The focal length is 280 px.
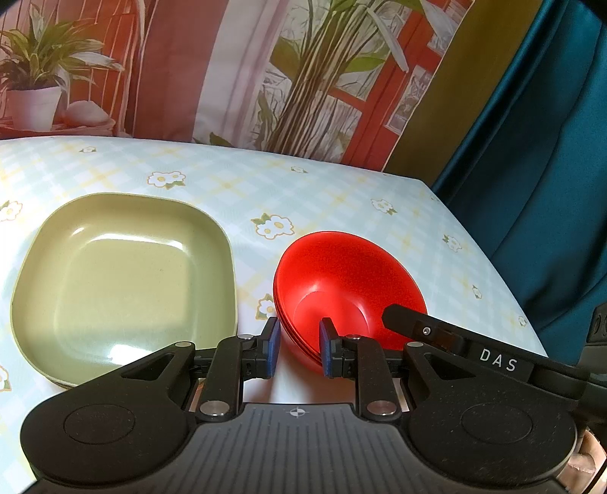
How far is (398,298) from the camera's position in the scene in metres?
0.20

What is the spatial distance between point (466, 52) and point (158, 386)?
62.0 cm

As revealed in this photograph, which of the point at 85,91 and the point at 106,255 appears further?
the point at 85,91

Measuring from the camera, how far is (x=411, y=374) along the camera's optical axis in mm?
78

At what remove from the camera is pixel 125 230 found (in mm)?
188

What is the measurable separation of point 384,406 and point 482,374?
0.110 feet

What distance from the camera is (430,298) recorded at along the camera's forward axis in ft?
0.94

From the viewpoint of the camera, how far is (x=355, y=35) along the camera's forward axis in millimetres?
323

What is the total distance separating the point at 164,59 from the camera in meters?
0.30

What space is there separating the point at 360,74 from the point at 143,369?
0.47 meters

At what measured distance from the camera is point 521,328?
0.32 metres

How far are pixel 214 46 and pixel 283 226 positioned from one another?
0.941 feet

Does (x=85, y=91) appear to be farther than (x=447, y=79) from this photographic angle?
No

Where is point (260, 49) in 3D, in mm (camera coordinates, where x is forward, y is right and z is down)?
(324, -55, -300)

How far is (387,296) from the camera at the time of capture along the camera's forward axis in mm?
208

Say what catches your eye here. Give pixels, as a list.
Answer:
- teal curtain (549, 171)

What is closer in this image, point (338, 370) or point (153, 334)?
point (338, 370)

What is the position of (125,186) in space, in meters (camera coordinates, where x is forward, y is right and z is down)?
(0.242, -0.175, -0.073)
